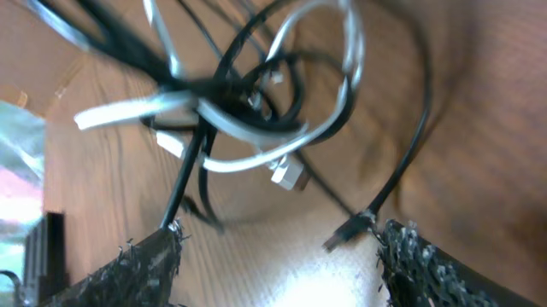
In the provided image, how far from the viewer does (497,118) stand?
16.3cm

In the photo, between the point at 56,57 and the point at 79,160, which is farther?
the point at 56,57

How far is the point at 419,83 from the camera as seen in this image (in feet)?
0.64

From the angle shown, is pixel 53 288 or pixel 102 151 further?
pixel 102 151

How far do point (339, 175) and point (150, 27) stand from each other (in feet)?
1.44

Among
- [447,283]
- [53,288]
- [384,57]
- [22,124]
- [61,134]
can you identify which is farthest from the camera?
[22,124]

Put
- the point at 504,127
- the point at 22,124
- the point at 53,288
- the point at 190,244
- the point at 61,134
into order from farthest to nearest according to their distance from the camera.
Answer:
the point at 22,124 → the point at 61,134 → the point at 53,288 → the point at 190,244 → the point at 504,127

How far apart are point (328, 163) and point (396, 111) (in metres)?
0.06

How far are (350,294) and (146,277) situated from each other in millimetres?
141

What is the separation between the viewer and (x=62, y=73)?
0.62 meters

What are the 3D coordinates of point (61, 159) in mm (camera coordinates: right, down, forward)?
(-381, 13, 499)

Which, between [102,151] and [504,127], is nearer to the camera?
[504,127]

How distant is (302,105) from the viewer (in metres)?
0.24

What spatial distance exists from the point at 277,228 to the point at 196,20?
333mm

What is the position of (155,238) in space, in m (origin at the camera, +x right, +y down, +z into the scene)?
(-0.035, 0.026, 0.083)

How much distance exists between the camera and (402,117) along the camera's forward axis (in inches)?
7.65

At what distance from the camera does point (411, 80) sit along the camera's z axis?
0.20 m

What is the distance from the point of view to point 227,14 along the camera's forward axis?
1.187ft

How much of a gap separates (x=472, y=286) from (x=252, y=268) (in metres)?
0.18

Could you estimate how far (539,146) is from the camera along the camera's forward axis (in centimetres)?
14.9

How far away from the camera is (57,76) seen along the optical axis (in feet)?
2.03

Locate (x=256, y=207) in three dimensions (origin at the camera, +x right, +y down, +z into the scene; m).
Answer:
(-0.012, 0.047, 0.235)

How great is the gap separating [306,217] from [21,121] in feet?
2.51
